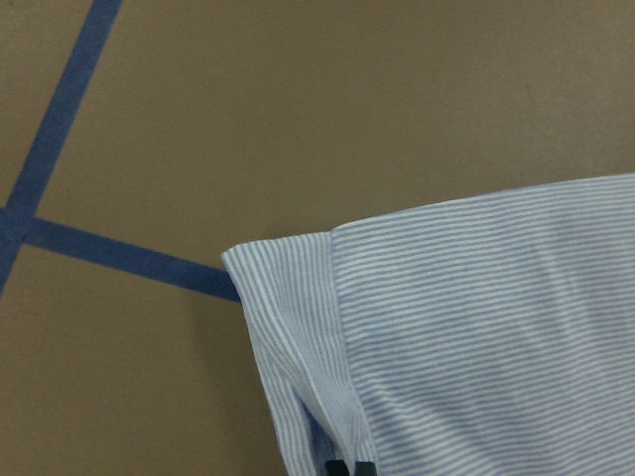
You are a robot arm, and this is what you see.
Q1. Is distance camera to pixel (420, 321) smaller than 100 millimeters?
A1. No.

Q2. How much is the distance from pixel (166, 39) to pixel (271, 239), in millimetres?
A2. Approximately 89 millimeters.

Q3. What's the distance to pixel (266, 103) from the camera position, in millimetres?
A3. Approximately 184 millimeters.

